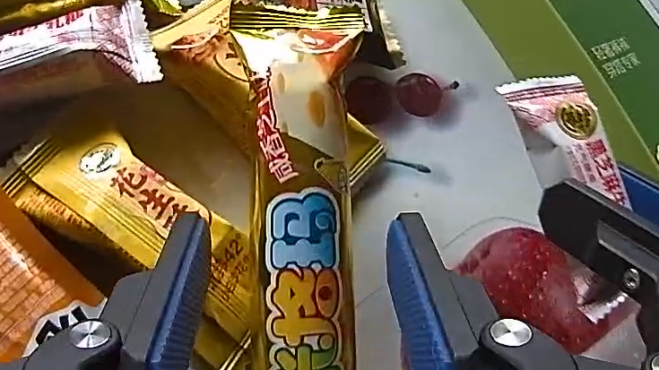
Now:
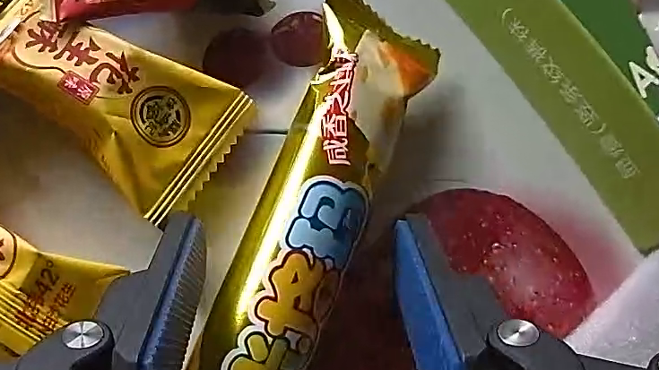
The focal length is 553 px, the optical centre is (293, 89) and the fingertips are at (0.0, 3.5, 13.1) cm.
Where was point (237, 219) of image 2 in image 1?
[381, 227]
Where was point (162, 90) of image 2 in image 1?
[330, 115]
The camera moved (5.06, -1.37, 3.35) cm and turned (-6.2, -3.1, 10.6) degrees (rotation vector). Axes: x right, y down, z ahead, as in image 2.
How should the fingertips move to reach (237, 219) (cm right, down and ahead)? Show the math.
In image 1: (381, 227)
Lens distortion: small
Corrected for the turn = (381, 227) rotated by (6.2, 3.1, -10.6) degrees = (428, 145)
Shift in x = 428 − 237 = 191 px
Pixels from centre = 428 − 293 = 135 px
Depth = (focal length × move right − pixels from centre × move ahead) / shift = (553 × 5.06 − 135 × 3.35) / 191 = (2798.18 − 452.25) / 191 = 2345.93 / 191 = 12.3 cm
Right of the camera = (x − centre x) × depth / focal length = (237 − 293) × 12.3 / 553 = -1.2 cm
Down from the camera = (y − centre y) × depth / focal length = (219 − 89) × 12.3 / 553 = 2.9 cm
Offset = (right, down, depth) − fingertips = (-1.2, 2.9, 12.3) − (0.0, 3.5, 13.1) = (-1.2, -0.6, -0.8) cm
If I closed now, would that point be between the fingertips? yes
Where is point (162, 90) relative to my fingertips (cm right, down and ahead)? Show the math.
In image 1: (330, 115)
Lens distortion: small
Corrected for the turn = (330, 115) rotated by (6.2, 3.1, -10.6) degrees = (359, 45)
Shift in x = 359 − 162 = 197 px
Pixels from centre = 359 − 293 = 66 px
Depth = (focal length × move right − pixels from centre × move ahead) / shift = (553 × 5.06 − 66 × 3.35) / 197 = (2798.18 − 221.1) / 197 = 2577.08 / 197 = 13.1 cm
Right of the camera = (x − centre x) × depth / focal length = (162 − 293) × 13.1 / 553 = -3.1 cm
Down from the camera = (y − centre y) × depth / focal length = (90 − 89) × 13.1 / 553 = 0.0 cm
Offset = (right, down, depth) − fingertips = (-3.1, 0.0, 13.1) − (0.0, 3.5, 13.1) = (-3.1, -3.5, 0.0) cm
If I closed now, would that point be between the fingertips? no
